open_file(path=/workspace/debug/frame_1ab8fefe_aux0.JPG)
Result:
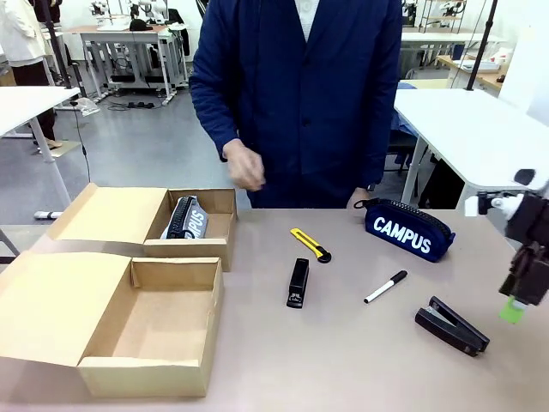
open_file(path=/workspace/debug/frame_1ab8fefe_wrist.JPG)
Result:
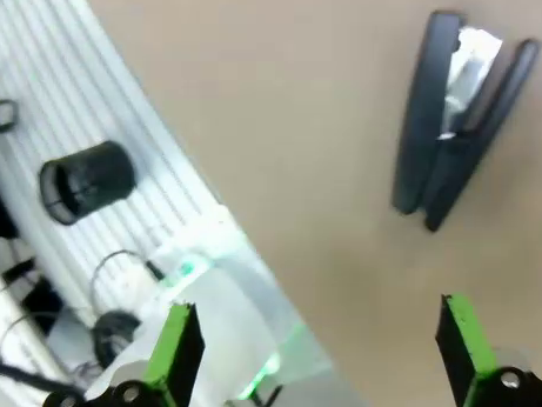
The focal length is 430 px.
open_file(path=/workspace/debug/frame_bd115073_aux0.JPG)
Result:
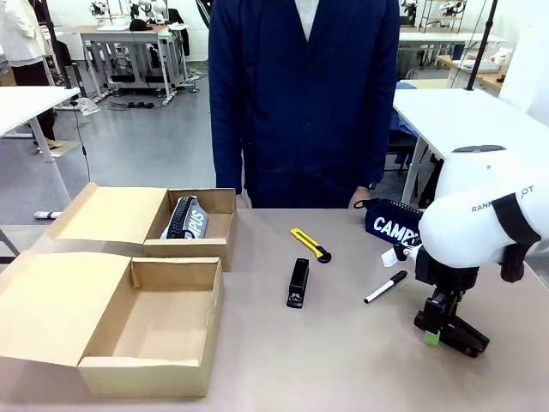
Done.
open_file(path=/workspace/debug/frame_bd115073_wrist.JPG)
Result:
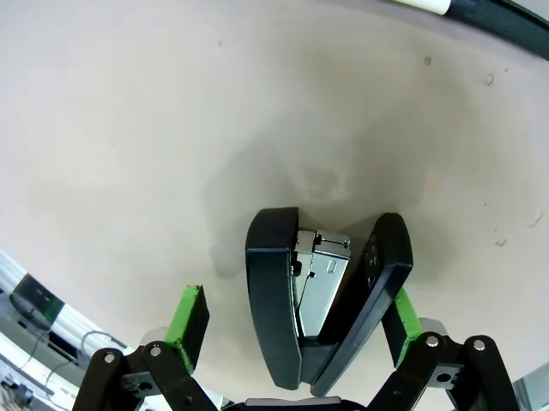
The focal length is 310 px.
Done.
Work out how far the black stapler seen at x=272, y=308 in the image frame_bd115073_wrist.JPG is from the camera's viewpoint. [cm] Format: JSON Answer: {"result_cm": 12.6}
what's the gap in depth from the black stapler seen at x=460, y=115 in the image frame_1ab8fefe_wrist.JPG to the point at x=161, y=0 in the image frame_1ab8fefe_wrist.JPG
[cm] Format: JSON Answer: {"result_cm": 7.5}
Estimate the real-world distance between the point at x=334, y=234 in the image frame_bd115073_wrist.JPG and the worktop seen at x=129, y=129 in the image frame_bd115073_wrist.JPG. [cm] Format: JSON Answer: {"result_cm": 9.8}
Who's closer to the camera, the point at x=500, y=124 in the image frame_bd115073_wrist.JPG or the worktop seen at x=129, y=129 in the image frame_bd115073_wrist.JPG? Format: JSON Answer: {"result": "point at x=500, y=124 in the image frame_bd115073_wrist.JPG"}
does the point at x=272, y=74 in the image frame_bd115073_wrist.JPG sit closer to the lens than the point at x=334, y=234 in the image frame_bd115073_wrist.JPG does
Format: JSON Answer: {"result": true}
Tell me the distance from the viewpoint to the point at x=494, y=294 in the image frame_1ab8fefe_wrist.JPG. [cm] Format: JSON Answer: {"result_cm": 26.0}
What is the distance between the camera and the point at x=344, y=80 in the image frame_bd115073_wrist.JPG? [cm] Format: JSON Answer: {"result_cm": 10.1}
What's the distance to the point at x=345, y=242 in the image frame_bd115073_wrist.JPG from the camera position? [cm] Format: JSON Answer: {"result_cm": 12.6}
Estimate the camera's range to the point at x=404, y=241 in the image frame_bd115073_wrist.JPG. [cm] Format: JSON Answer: {"result_cm": 11.4}
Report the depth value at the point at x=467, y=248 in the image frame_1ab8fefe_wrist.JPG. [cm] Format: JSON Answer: {"result_cm": 25.8}
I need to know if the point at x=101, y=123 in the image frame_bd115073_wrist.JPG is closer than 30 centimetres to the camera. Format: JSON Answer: {"result": true}
